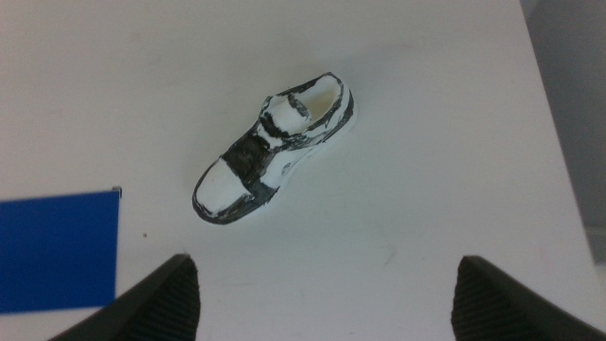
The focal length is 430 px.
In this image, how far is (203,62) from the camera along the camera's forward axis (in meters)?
0.428

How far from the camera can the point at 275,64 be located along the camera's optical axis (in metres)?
0.416

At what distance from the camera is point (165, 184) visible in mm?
391

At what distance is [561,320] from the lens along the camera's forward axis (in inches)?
3.25

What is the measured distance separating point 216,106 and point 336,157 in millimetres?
127

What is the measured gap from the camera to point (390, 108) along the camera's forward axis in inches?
15.20

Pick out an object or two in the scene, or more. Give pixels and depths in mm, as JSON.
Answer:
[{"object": "shoe", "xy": [275, 147], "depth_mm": 325}]

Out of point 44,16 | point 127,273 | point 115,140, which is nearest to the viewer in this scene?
point 127,273

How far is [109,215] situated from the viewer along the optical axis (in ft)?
1.272

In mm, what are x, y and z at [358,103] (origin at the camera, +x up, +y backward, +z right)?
(63, -392, 57)

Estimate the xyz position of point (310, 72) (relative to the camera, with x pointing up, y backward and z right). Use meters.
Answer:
(0.096, -0.408, 0.013)

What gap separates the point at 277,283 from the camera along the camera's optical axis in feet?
1.148

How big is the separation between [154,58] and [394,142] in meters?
0.255

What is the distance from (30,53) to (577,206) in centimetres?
54.9

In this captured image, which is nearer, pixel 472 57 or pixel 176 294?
pixel 176 294

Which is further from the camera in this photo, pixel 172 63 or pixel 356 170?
pixel 172 63

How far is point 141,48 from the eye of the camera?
1.457 ft

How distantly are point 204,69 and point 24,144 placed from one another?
0.641 feet
